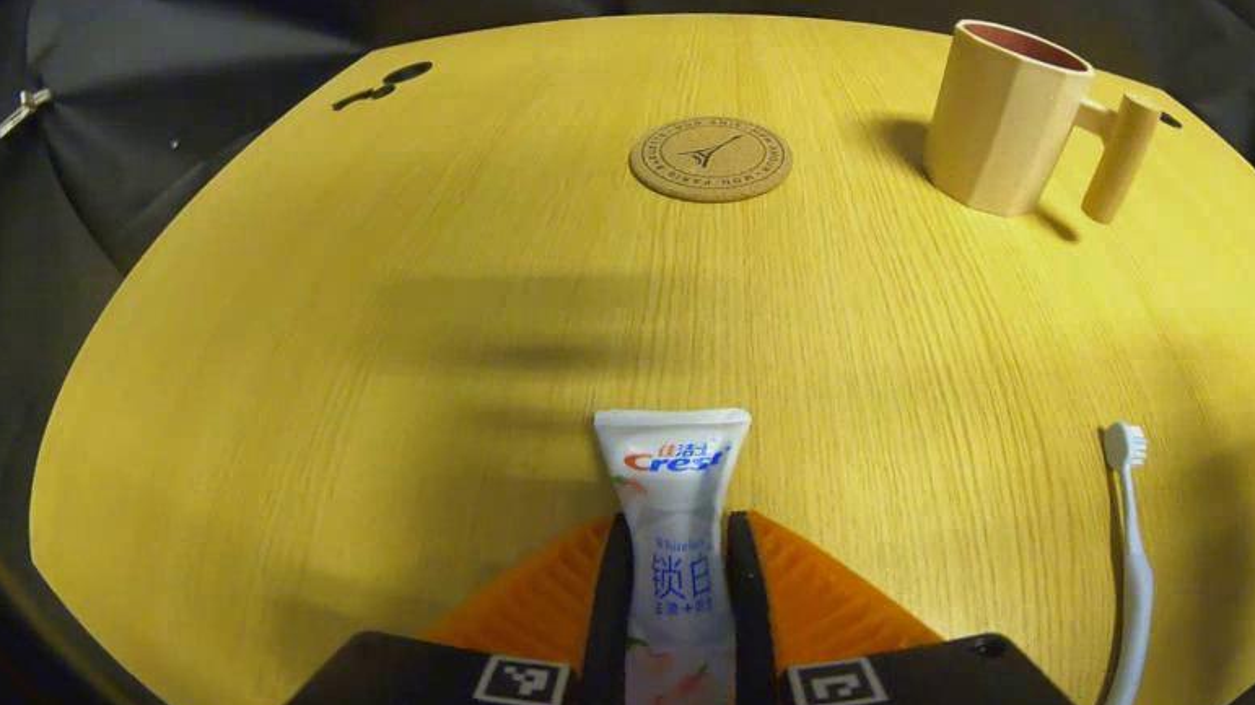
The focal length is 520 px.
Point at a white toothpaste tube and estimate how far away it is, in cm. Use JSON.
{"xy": [669, 451], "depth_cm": 15.0}
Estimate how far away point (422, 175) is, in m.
0.28
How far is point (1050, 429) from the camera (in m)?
0.17
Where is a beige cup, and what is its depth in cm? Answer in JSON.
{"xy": [1018, 80], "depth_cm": 19.1}
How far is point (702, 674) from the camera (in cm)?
9.1
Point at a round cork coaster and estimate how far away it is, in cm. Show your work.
Location: (713, 158)
Edges: (630, 159), (790, 159)
Apparent span = 790 - 630 = 160 px
True span ~ 9.1 cm
Distance = focal length * true span / apparent span = 520 * 9.1 / 160 = 29.6 cm
